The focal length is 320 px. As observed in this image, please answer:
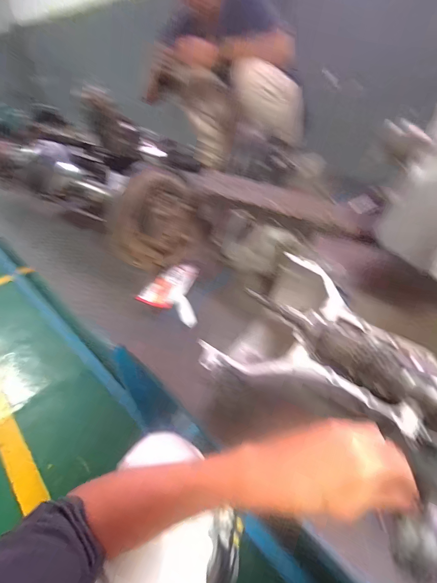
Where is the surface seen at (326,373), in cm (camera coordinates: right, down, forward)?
(15.7, 12.0, 47.0)

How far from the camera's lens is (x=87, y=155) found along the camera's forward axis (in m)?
1.44

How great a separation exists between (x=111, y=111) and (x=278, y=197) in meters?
0.93

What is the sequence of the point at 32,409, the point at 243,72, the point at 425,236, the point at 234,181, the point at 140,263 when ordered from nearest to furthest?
the point at 425,236, the point at 234,181, the point at 140,263, the point at 243,72, the point at 32,409

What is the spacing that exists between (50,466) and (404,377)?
1.32 metres

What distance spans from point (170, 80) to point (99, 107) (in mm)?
329

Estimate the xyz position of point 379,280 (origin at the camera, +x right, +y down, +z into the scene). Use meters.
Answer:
(0.396, -0.027, 0.794)

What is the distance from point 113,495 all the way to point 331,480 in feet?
0.77

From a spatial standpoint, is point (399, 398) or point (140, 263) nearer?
point (399, 398)

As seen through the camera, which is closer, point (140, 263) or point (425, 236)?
point (425, 236)

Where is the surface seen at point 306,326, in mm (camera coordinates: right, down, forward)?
(140, 56, 511)

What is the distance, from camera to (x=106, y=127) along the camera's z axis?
136.4 cm

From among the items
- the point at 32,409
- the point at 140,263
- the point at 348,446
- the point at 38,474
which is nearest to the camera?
the point at 348,446

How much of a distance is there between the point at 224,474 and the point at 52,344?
182.4cm

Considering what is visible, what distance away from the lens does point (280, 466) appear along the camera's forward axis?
305 millimetres

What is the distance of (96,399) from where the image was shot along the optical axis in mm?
1384

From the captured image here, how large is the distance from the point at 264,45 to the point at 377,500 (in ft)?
4.18

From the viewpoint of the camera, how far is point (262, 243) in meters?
0.80

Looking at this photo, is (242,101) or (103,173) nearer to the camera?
(242,101)

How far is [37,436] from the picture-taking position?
1.36 m

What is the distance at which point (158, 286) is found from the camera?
816 millimetres

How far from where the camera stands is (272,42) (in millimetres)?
1076

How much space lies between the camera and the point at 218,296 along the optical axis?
2.553ft
